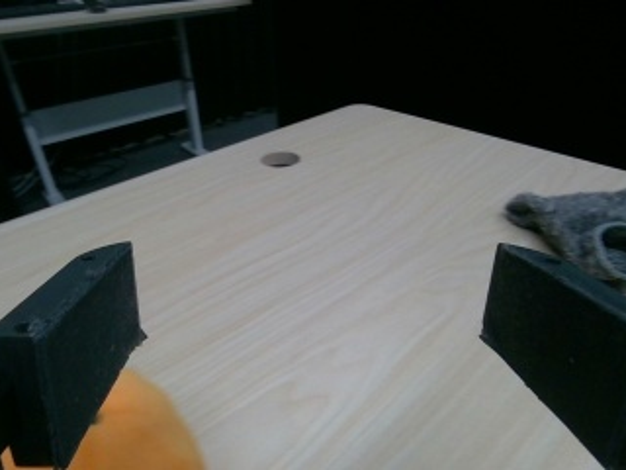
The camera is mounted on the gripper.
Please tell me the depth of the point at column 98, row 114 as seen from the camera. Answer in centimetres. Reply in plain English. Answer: Relative to the camera, the point at column 98, row 114 sits at a depth of 187.4cm.
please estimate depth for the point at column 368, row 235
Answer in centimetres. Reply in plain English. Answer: The camera depth at the point at column 368, row 235 is 39.6cm.
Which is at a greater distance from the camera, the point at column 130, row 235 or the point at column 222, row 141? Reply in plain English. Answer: In terms of distance to the camera, between the point at column 130, row 235 and the point at column 222, row 141 the larger belongs to the point at column 222, row 141.
